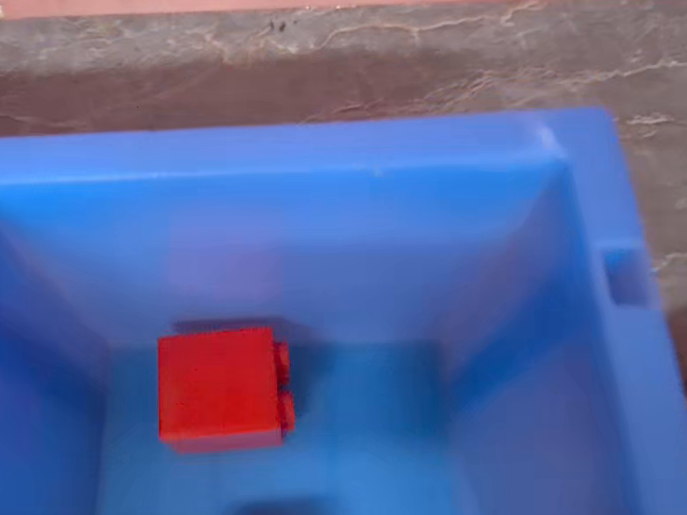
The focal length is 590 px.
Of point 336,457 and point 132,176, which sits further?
point 336,457

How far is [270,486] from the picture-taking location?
0.200 metres

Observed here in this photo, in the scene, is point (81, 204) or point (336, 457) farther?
point (336, 457)

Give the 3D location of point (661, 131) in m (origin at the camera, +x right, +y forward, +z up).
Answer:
(0.129, 0.276, 0.048)

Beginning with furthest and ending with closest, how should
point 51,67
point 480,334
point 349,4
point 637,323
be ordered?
1. point 349,4
2. point 51,67
3. point 480,334
4. point 637,323

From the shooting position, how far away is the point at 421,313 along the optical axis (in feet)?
0.660

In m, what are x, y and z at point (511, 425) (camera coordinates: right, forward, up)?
(0.043, 0.164, -0.042)

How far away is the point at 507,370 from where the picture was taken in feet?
0.546

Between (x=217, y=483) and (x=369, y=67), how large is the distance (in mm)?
184

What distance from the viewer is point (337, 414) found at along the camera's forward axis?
0.696 ft

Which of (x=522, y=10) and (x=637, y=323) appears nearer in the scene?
(x=637, y=323)

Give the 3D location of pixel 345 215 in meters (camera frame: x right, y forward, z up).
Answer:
(-0.001, 0.143, 0.009)

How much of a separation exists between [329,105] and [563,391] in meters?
0.172

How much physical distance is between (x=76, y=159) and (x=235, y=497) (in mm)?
124

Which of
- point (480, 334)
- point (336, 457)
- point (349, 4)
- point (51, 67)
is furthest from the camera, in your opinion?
point (349, 4)

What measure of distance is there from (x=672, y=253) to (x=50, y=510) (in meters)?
0.240

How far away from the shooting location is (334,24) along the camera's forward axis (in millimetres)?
290

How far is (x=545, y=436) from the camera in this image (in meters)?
0.144

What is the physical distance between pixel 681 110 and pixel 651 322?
0.195 metres

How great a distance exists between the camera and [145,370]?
209mm

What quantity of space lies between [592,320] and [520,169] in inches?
1.28

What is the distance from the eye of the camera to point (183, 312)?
7.24 inches

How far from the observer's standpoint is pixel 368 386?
217mm
